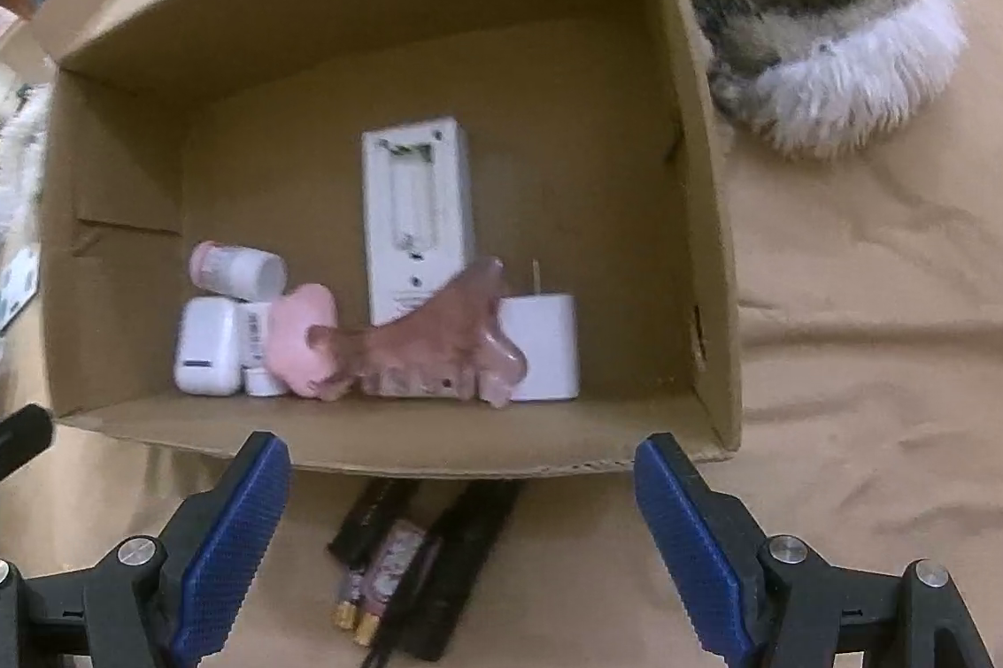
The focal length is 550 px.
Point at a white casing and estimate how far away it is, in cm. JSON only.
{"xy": [413, 166], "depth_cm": 23.7}
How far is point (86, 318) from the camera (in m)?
0.23
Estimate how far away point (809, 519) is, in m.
0.17
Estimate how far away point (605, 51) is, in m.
0.23
